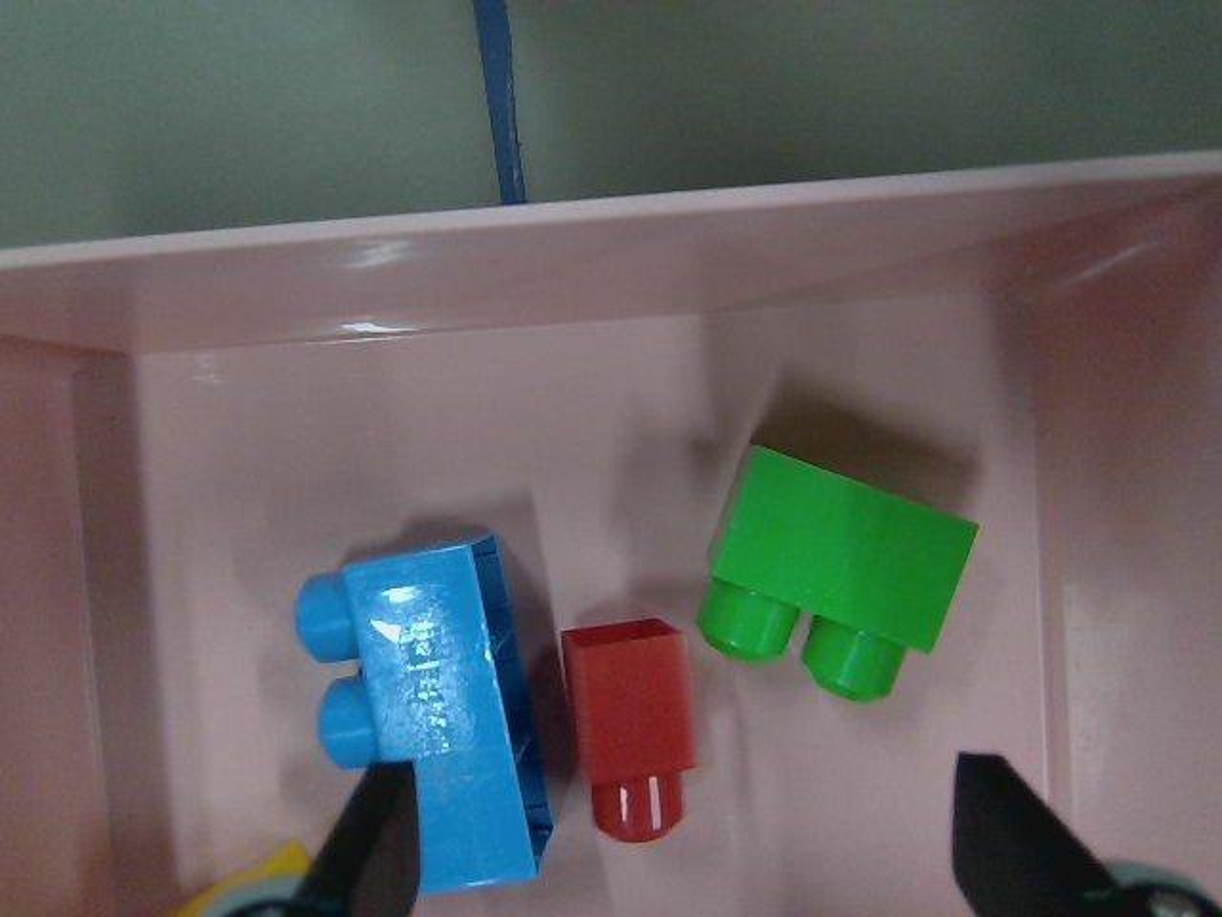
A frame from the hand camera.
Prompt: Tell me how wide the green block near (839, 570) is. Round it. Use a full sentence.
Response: The green block near (839, 570) measures 6 cm across.

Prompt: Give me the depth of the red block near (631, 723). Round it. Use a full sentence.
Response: The camera sees the red block near (631, 723) at a depth of 24 cm.

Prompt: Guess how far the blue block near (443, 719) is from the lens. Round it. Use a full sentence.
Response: Seen from the camera, the blue block near (443, 719) lies at a depth of 24 cm.

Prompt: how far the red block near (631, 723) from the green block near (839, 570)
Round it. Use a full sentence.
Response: The distance from the red block near (631, 723) to the green block near (839, 570) is 7 cm.

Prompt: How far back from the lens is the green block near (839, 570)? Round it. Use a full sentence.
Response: The range from the camera to the green block near (839, 570) is 24 cm.

